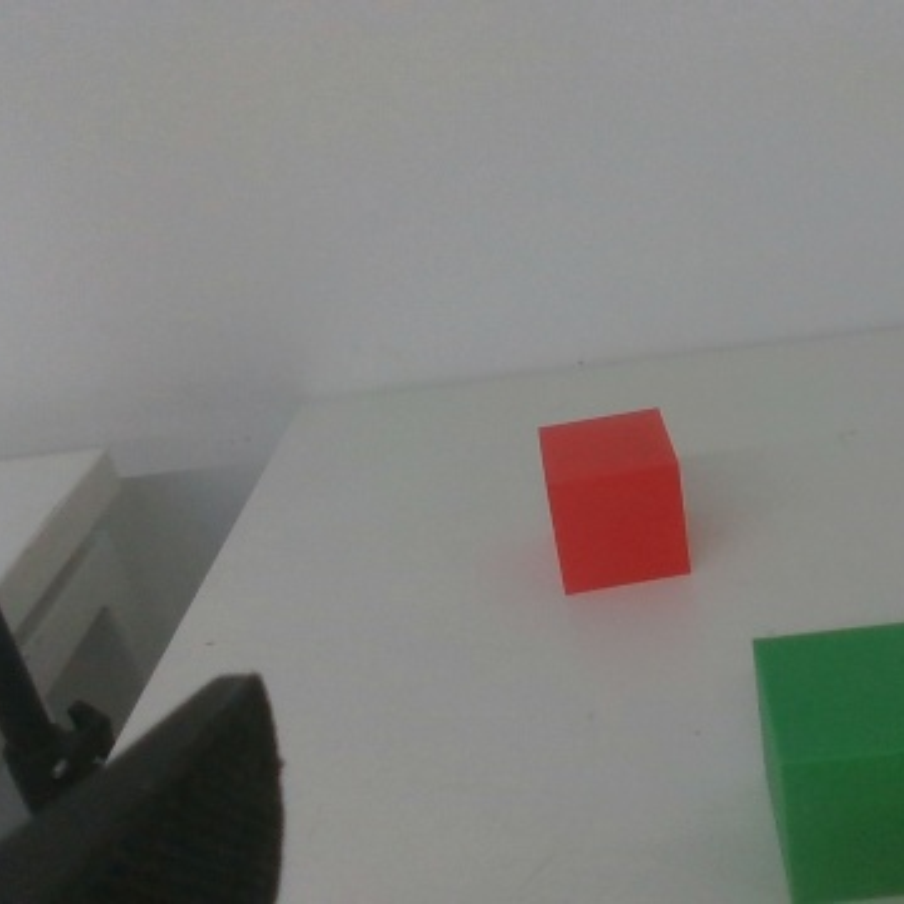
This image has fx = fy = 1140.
Is the breadth of the red cube at <611, 468> smaller than 3 cm?

no

Distance of the green cube at <857, 686> from the lens? Answer in cm.

The green cube at <857, 686> sits about 30.9 cm away.

How far into the scene is the black stand pole at <53, 754>, counting from the camera? Answer in cm.

About 48.5 cm from the camera.

If you stretched a string from the black stand pole at <53, 754> straight to the green cube at <857, 686>, how long would it be? Answer in cm.

35.4 cm

